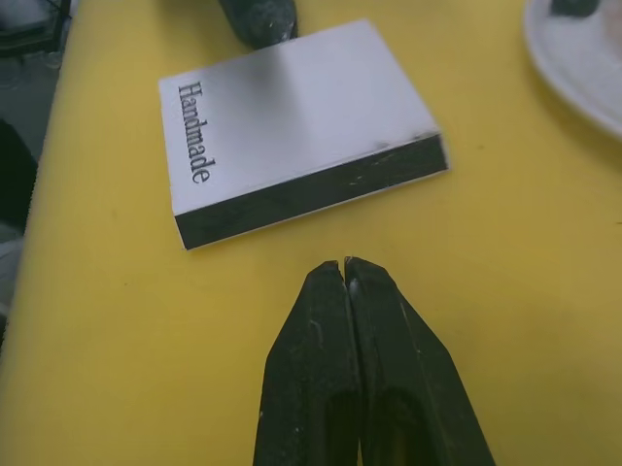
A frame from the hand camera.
the depth at the spot at pixel column 56, row 104? Use a full sentence. -> Measured from the camera, the spot at pixel column 56, row 104 is 6.5 inches away.
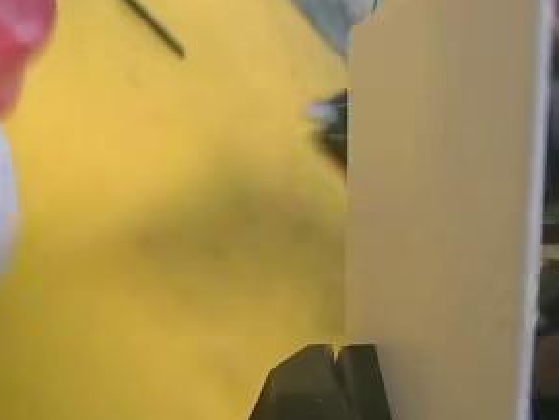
the depth at the spot at pixel column 367, row 49? Use a full sentence. -> Measured from the camera, the spot at pixel column 367, row 49 is 3.9 inches away.
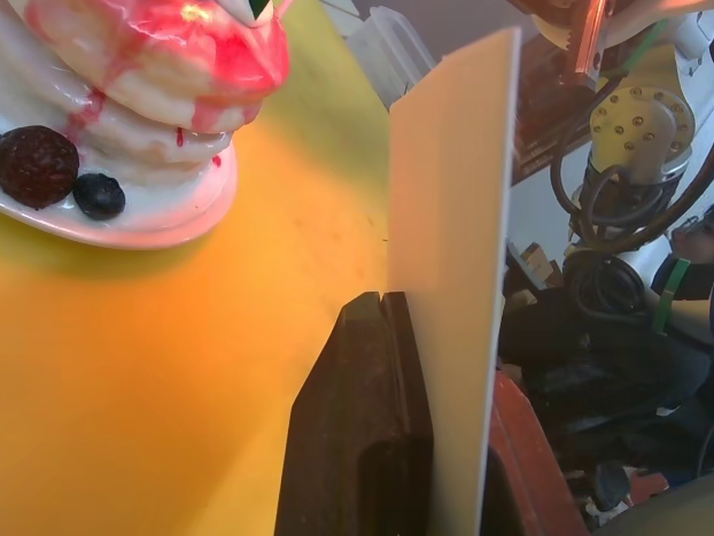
the depth at the spot at pixel column 435, row 377? Use a full sentence. -> Measured from the camera, the spot at pixel column 435, row 377 is 2.4 inches away.
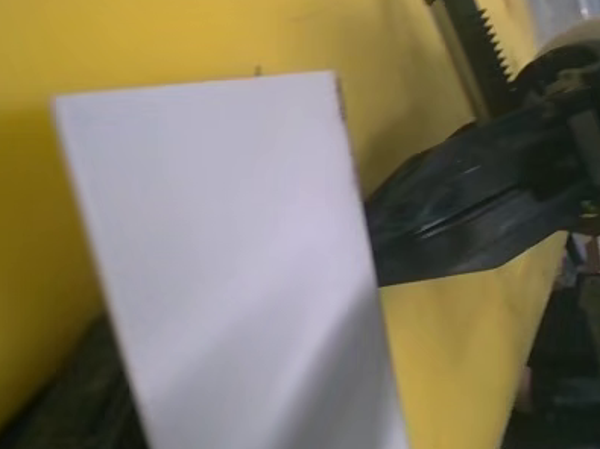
the depth at the spot at pixel column 371, row 422? Use a full sentence. -> Measured from the camera, the spot at pixel column 371, row 422 is 3.7 inches away.
